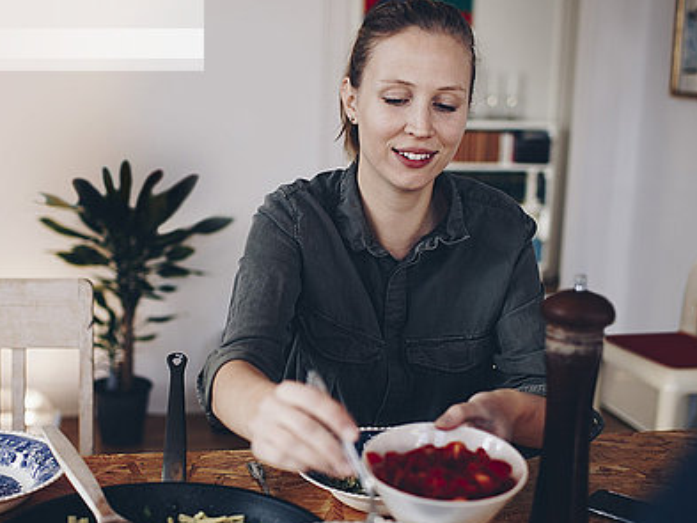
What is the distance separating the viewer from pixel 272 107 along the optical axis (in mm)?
4065

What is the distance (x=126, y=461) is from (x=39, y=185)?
2.73 metres

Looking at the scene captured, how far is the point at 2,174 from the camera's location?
3869 mm

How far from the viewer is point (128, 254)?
3.63 m

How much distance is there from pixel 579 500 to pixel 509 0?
4.77 meters

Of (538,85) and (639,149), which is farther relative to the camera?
(538,85)

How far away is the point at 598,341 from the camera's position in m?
1.05

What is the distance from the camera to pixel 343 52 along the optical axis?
13.6 feet

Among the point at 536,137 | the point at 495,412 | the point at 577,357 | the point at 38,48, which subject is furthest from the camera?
the point at 536,137

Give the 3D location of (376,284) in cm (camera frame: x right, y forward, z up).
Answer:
(5, 175, -4)

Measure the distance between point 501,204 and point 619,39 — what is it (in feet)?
9.58

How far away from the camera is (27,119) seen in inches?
152

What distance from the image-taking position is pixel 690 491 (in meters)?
0.50

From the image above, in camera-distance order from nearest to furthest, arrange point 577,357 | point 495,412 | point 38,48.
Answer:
1. point 577,357
2. point 495,412
3. point 38,48

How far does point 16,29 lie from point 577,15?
327 centimetres

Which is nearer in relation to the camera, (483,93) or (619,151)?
(619,151)

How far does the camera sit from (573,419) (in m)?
1.08

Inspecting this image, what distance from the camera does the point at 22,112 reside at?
12.7 feet

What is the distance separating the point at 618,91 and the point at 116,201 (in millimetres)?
2409

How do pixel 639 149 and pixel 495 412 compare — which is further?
pixel 639 149

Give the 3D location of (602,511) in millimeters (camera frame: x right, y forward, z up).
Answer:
(341, 1264, -337)

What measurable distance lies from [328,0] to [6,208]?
1.63 meters

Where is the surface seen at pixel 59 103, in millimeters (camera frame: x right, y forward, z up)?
(-1204, 3880, 657)
